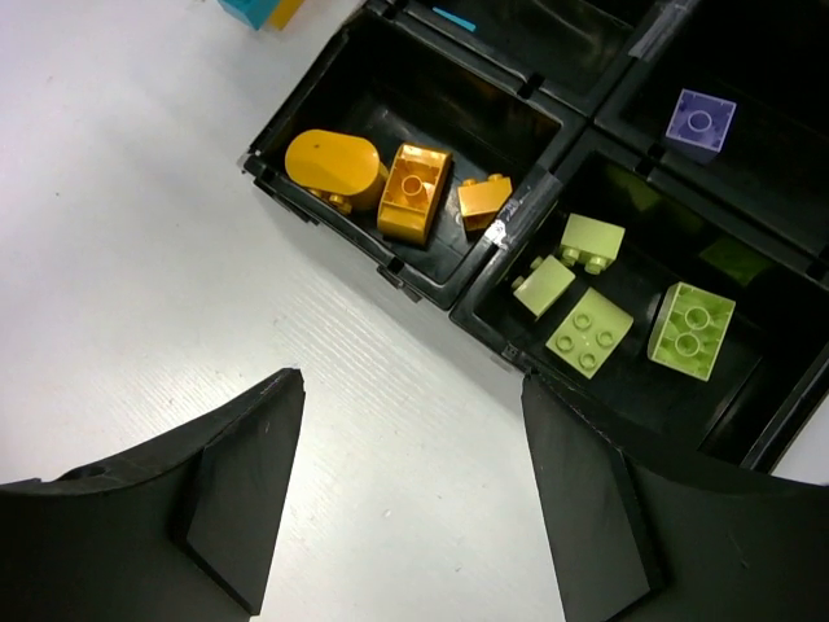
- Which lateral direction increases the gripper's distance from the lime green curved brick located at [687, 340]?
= left
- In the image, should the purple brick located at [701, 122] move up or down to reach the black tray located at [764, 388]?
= down
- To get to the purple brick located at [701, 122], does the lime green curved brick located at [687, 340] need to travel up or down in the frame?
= up
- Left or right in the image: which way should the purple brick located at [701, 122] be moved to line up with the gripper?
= left
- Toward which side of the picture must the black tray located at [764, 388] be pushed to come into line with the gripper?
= left
